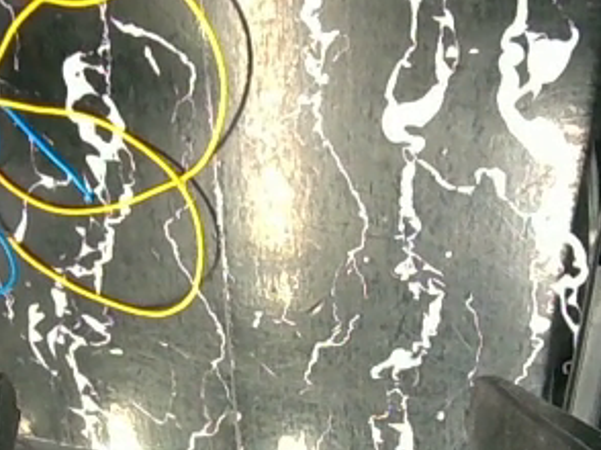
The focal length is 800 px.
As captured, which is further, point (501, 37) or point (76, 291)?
point (76, 291)

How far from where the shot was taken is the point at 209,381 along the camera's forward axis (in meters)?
0.363

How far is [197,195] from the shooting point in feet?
1.072

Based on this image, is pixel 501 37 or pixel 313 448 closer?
pixel 501 37

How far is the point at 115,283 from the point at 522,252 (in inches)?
6.90

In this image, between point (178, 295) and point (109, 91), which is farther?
point (178, 295)

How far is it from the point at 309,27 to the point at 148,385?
18.6cm

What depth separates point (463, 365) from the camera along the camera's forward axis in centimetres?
32.1

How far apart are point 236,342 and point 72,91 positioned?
12.7 cm

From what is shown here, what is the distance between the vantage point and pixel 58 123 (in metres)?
0.332

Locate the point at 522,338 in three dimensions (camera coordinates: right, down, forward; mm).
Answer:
(84, 44, 309)

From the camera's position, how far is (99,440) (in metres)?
0.401

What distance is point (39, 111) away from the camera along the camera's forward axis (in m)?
0.322

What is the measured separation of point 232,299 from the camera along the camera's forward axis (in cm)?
34.2

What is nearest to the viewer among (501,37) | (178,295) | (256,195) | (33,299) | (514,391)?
(514,391)

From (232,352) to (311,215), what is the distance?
0.260ft

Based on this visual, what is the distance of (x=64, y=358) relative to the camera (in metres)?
0.385

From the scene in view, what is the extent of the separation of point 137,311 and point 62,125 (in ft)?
0.291

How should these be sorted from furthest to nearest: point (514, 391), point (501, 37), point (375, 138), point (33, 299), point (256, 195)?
point (33, 299) > point (256, 195) > point (375, 138) > point (501, 37) > point (514, 391)

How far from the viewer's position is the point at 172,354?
36.3 cm

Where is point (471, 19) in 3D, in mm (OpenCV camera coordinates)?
(55, -66, 271)

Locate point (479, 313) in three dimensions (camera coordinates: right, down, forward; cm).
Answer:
(6.8, 3.5, 31.0)

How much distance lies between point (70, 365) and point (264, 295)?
4.59 inches
